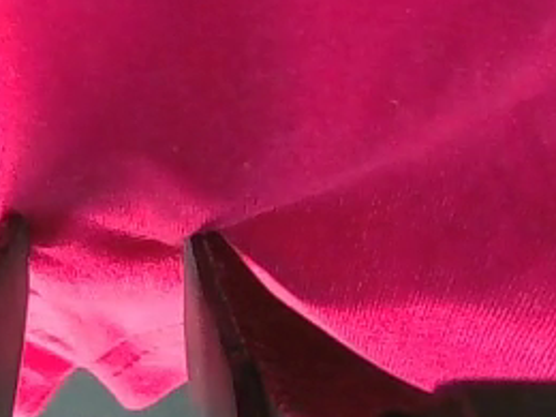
**Straight-line distance, the point at (392, 152) to the point at (84, 39) (cm)?**
4.6 cm

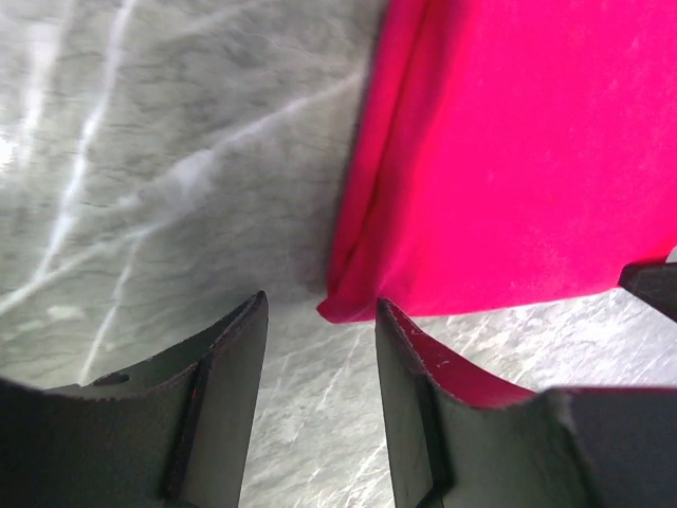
**Straight-line distance, the point at (368, 55) to the point at (95, 104) (cm)?**
7.8 cm

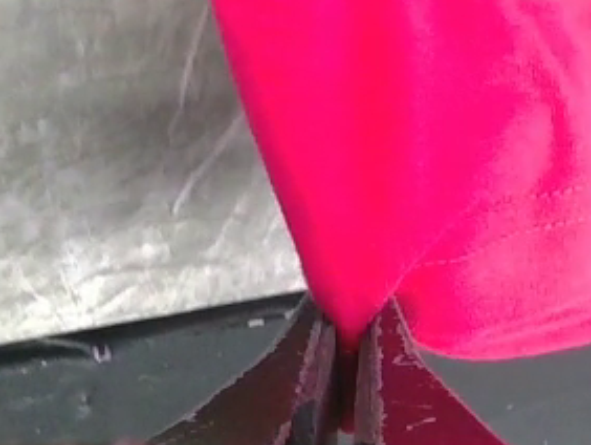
**Straight-line distance, the point at (263, 416) to the point at (325, 68) (cm)?**
8.5 cm

